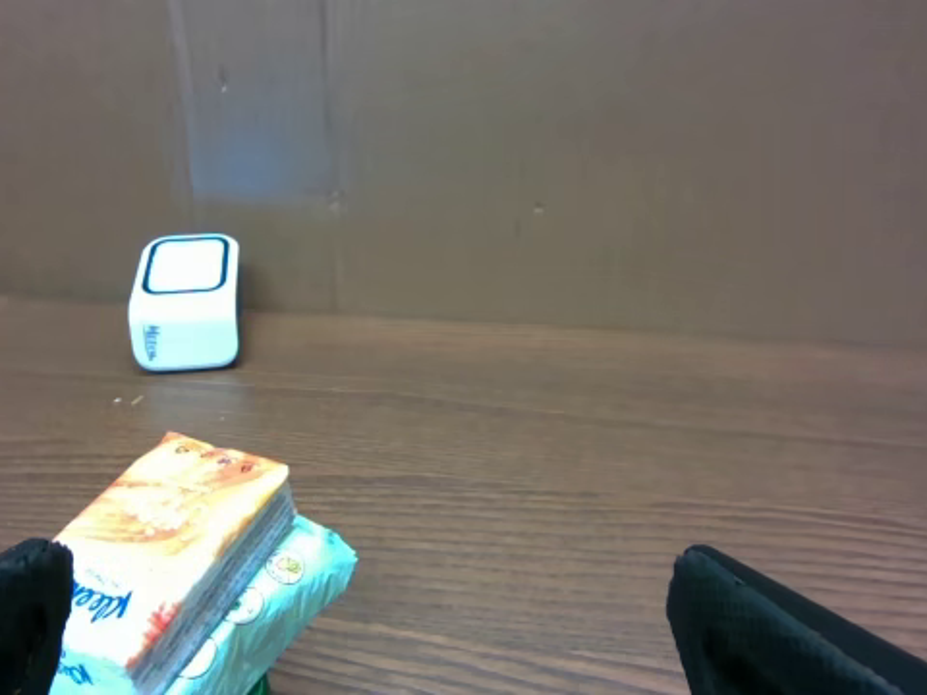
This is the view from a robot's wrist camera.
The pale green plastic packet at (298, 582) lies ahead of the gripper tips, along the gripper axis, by 7.6cm.
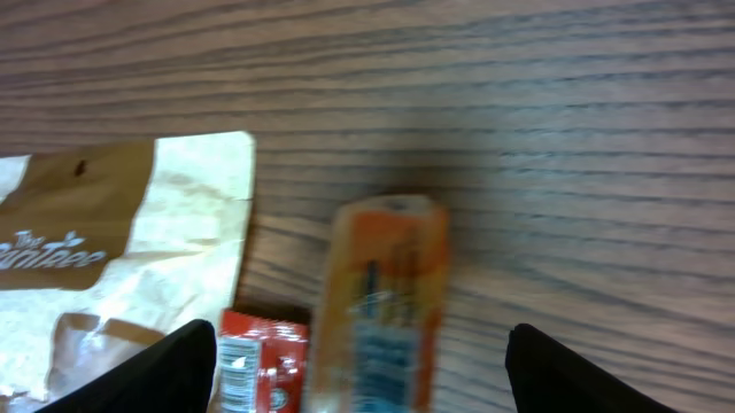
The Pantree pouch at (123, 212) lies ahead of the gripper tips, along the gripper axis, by 5.8cm.
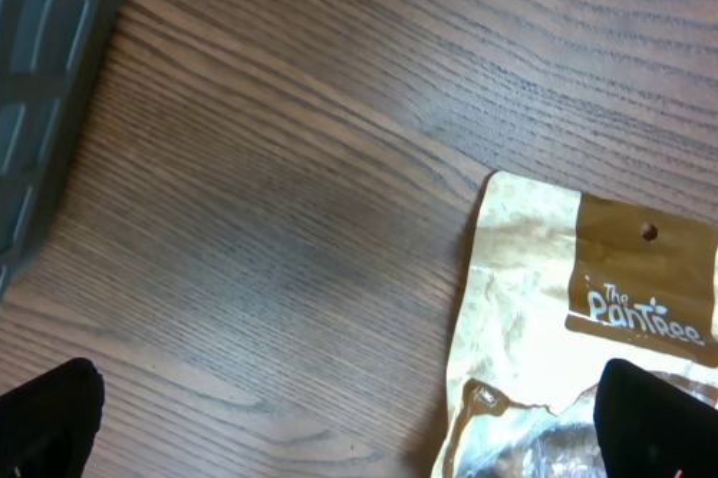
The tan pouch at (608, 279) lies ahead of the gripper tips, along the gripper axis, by 10.3cm.
